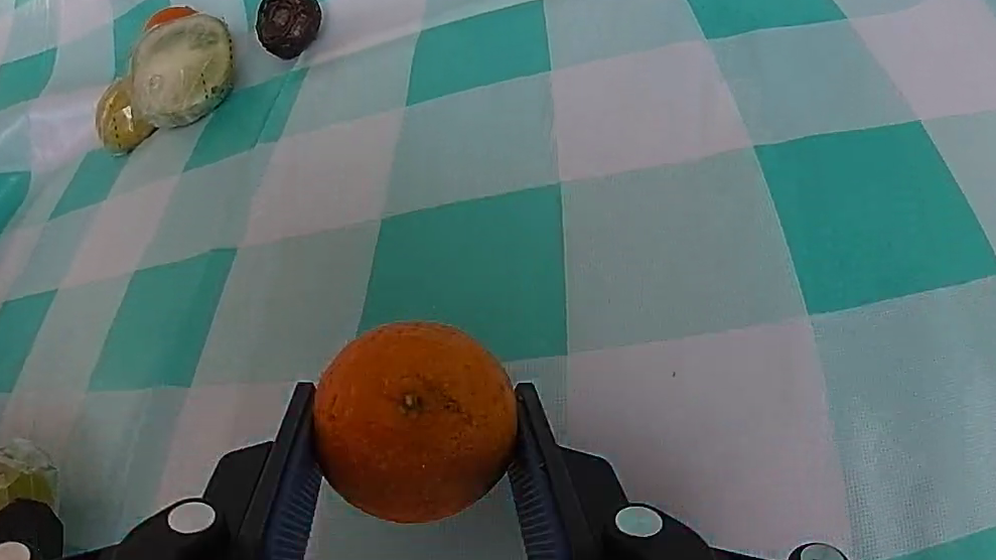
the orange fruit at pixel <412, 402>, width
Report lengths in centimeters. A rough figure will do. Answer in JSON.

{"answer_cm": 3}

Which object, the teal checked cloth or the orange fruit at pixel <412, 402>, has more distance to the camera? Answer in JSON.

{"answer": "teal checked cloth"}

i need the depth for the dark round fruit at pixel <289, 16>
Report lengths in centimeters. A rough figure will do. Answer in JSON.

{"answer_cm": 29}

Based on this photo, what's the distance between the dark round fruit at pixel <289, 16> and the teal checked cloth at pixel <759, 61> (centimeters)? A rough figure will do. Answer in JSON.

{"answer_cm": 22}

